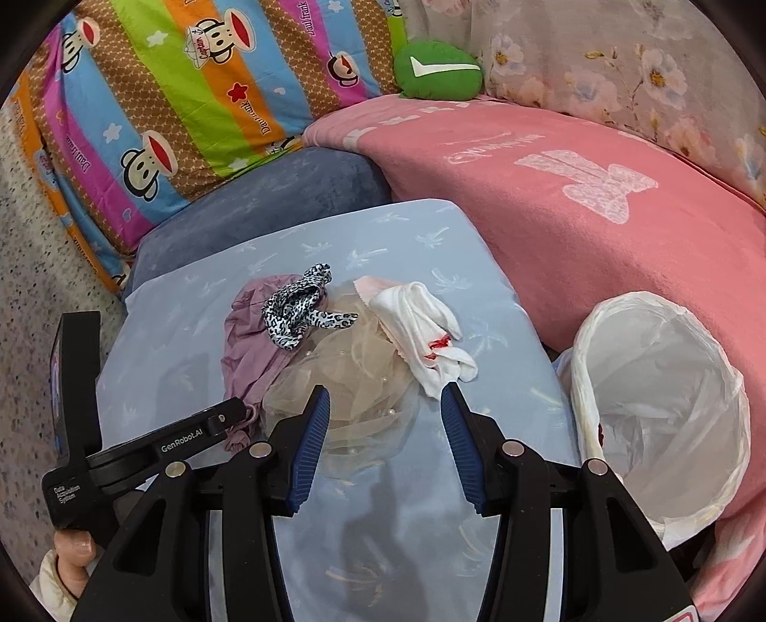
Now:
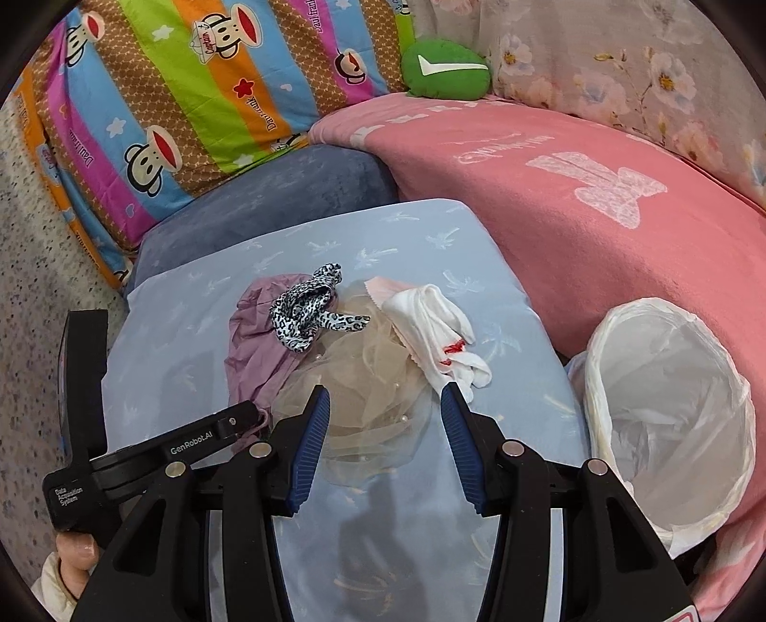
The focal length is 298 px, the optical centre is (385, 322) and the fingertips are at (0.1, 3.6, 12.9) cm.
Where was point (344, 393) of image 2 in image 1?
[335, 388]
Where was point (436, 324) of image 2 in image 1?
[421, 320]
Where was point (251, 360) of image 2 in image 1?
[244, 358]
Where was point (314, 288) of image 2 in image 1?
[303, 287]
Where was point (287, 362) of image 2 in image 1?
[278, 359]
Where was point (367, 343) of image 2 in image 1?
[355, 339]
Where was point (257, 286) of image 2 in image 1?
[251, 287]
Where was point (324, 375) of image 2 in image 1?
[314, 371]
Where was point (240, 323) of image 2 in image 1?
[235, 323]
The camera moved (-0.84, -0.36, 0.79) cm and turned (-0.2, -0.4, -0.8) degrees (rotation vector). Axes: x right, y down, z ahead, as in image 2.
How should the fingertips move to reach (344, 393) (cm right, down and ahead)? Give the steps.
Match in image 1: (335, 388)
Lens distortion: small
Corrected for the turn = (335, 388) rotated by (0.2, 0.4, 0.8) degrees = (336, 386)
Disparity in x = 336 - 344 = -8 px, too small to triangulate
Estimated depth ≈ 20.5 cm
Right of the camera = (x - centre x) · depth / focal length = (344 - 385) · 20.5 / 298 = -2.8 cm
Down from the camera = (y - centre y) · depth / focal length = (393 - 322) · 20.5 / 298 = 4.9 cm
From the fingertips = (right, down, depth) - fingertips = (-2.8, 4.9, 20.5) - (0.1, 3.6, 12.9) = (-2.9, 1.3, 7.6) cm
Would closing now pinch that exact spot? no
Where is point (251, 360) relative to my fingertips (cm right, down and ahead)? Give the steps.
Match in image 1: (244, 358)
Lens distortion: small
Corrected for the turn = (244, 358) rotated by (0.2, 0.4, 0.8) degrees = (246, 355)
Disparity in x = 246 - 251 = -5 px, too small to triangulate
Estimated depth ≈ 24.1 cm
Right of the camera ≈ -11.7 cm
Down from the camera ≈ 3.4 cm
From the fingertips = (right, down, depth) - fingertips = (-11.7, 3.4, 24.1) - (0.1, 3.6, 12.9) = (-11.8, -0.2, 11.2) cm
Would closing now pinch that exact spot? no
